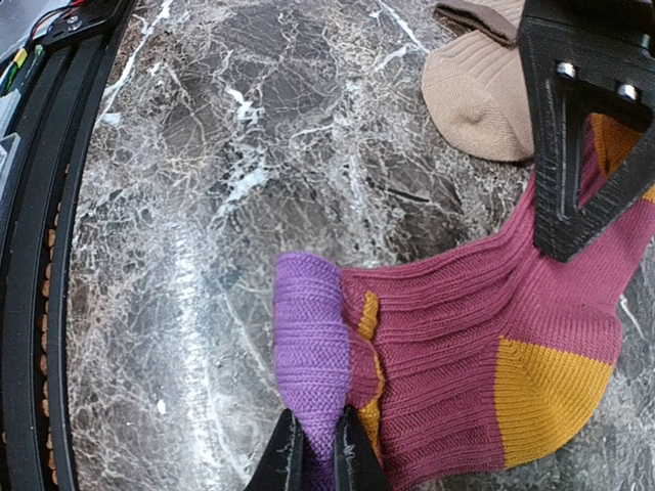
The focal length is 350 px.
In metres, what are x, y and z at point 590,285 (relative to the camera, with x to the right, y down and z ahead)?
(0.110, 0.016, 0.112)

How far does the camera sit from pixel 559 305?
0.106 metres

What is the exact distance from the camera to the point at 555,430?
3.53 inches

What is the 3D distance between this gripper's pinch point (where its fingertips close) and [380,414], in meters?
0.018

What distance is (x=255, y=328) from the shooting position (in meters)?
0.115

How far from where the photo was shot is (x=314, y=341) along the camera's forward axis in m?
0.087

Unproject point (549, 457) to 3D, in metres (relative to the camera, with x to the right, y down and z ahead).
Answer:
(0.085, 0.078, 0.093)

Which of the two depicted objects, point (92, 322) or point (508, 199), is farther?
point (508, 199)

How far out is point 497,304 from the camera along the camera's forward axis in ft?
0.357

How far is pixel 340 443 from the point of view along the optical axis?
2.93 inches

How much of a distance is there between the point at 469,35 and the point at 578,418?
8.52 inches

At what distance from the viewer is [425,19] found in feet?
0.636

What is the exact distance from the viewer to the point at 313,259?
0.098 metres

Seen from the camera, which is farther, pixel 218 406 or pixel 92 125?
pixel 92 125

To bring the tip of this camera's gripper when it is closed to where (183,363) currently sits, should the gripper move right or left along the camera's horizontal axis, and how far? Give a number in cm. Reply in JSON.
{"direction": "left", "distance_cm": 4.6}

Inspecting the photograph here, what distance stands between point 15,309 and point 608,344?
233 millimetres

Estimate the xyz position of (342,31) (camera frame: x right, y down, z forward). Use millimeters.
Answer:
(15, -130, 184)

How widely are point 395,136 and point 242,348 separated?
10.9cm

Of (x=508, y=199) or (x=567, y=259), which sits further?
(x=508, y=199)

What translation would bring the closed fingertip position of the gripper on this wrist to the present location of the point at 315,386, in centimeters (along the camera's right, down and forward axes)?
(-0.1, -1.7, -1.1)

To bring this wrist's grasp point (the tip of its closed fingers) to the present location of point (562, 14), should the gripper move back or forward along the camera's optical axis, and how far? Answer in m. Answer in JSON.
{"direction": "back", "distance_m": 0.018}

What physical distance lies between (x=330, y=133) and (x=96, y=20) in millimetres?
213

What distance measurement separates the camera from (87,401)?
10.1 cm

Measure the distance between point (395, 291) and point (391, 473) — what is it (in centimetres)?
5.8

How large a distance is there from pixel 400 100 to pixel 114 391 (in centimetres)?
17.6
